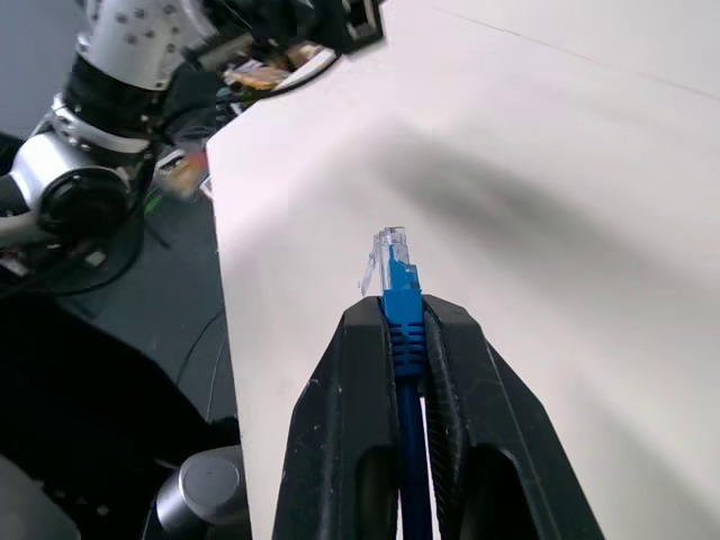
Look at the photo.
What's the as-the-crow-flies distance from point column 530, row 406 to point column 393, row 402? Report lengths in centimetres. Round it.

2 centimetres.

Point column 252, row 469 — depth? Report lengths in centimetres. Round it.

28 centimetres.

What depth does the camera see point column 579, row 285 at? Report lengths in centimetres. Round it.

25 centimetres.

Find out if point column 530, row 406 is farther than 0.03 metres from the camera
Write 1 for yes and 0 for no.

1

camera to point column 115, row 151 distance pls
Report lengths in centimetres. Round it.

30 centimetres.

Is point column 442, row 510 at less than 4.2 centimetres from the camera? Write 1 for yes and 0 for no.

0

